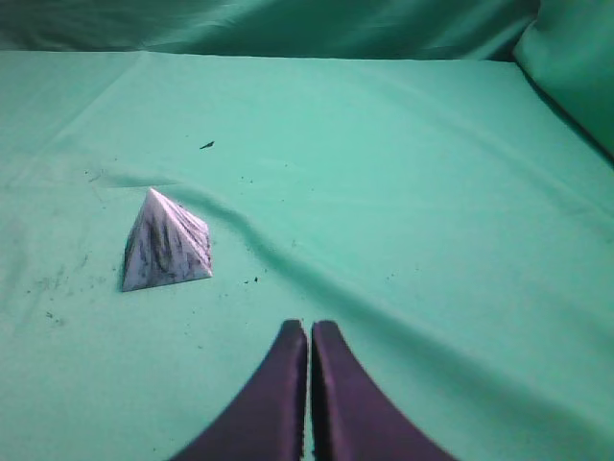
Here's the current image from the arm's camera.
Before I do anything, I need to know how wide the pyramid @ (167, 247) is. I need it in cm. 5.9
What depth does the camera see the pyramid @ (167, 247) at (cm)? 32.2
